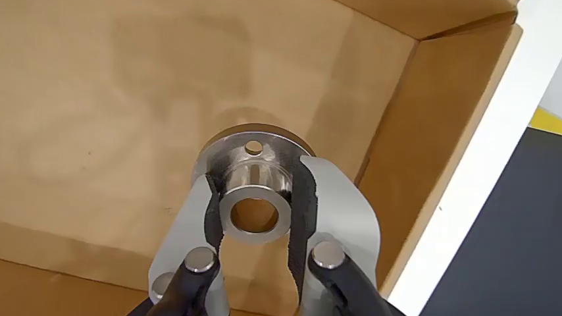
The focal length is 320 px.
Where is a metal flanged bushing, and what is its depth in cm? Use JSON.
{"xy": [249, 160], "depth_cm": 13.6}
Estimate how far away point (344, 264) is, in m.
0.085
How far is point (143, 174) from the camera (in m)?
0.181
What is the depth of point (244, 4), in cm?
15.7
